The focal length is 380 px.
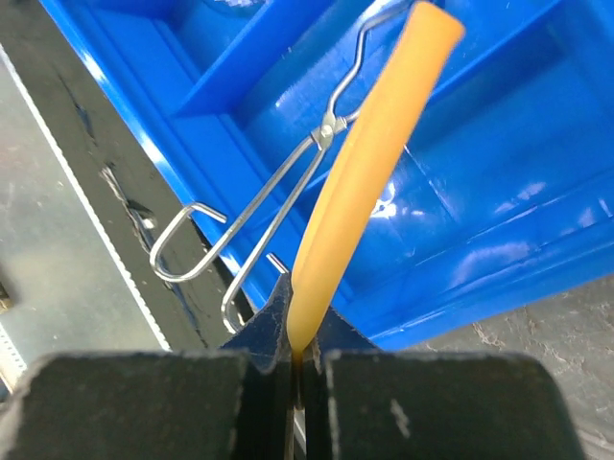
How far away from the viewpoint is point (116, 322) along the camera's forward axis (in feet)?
1.43

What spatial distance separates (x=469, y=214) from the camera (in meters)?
0.22

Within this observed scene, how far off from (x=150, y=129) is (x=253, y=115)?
3.14 inches

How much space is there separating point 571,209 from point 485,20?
10.3cm

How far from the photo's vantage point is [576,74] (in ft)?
0.59

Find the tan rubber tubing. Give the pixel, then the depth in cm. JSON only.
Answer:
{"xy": [365, 163], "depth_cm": 6.5}

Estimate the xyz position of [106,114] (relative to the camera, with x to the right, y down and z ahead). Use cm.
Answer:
(-17.7, -10.3, 33.0)

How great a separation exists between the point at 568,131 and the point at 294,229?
16.5cm

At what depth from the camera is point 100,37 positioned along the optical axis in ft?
0.69

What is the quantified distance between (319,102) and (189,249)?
18.3cm

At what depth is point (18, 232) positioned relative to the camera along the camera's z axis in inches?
17.89

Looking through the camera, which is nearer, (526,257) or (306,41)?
(526,257)

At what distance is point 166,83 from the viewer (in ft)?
0.77

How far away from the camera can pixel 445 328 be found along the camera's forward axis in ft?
0.56

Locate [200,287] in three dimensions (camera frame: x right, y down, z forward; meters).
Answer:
(-0.098, 0.053, 0.352)

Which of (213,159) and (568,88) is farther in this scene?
(213,159)

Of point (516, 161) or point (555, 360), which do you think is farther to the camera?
point (555, 360)

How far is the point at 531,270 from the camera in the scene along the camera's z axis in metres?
0.15
